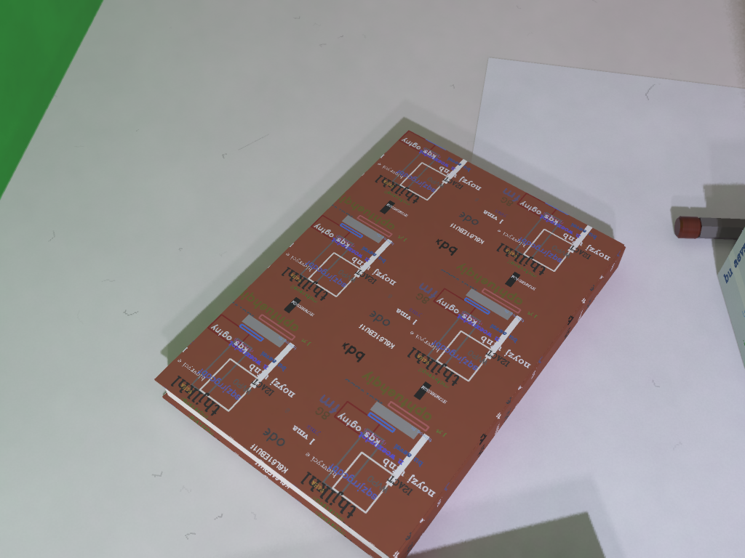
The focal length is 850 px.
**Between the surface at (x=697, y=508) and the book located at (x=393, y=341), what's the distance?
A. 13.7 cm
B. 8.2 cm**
A

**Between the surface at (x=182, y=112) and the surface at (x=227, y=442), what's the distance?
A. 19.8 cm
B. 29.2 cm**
A

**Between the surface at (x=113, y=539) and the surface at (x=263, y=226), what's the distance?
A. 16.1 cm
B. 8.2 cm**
A

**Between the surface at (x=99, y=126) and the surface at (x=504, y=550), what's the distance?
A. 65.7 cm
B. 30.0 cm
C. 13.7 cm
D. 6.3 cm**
B

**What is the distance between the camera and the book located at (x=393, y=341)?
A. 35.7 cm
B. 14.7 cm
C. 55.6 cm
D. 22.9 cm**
A

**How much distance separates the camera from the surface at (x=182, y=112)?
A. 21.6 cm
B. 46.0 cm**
B

